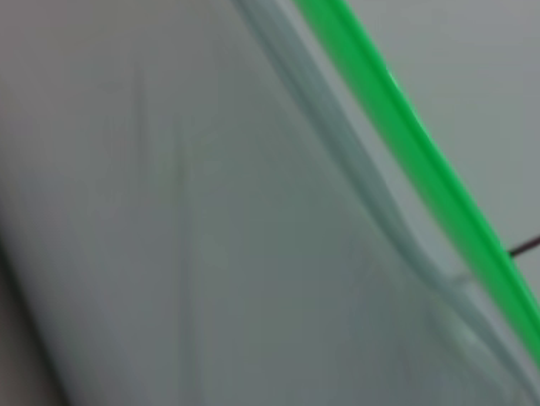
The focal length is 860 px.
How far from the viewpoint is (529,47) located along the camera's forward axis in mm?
393

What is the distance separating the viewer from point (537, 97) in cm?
38.7

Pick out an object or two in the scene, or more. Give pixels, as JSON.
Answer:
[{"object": "bag", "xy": [242, 271]}, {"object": "zipper", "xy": [398, 127]}]

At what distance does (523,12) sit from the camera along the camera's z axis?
39.7cm

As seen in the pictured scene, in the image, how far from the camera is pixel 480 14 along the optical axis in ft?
1.317
